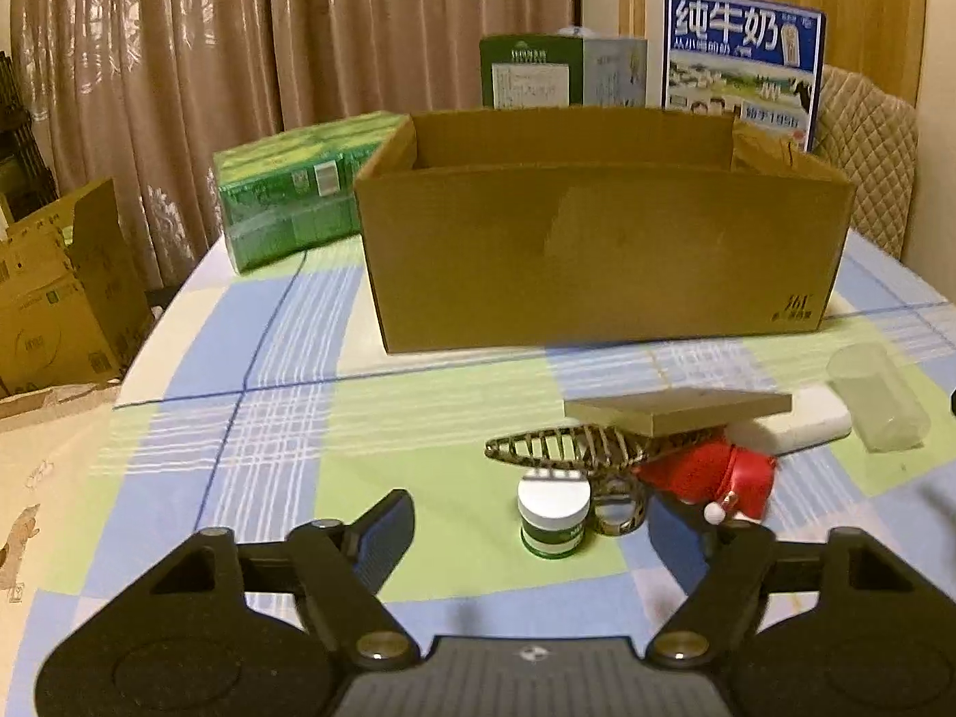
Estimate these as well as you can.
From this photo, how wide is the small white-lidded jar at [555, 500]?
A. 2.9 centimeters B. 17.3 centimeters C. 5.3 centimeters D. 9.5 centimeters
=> A
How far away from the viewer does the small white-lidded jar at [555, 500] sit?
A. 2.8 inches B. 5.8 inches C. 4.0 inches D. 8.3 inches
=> D
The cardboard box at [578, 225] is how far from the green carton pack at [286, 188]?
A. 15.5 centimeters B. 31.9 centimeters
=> B
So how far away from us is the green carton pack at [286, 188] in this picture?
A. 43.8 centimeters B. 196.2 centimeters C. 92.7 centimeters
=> A
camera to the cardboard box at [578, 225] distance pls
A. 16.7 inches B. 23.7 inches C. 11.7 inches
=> C
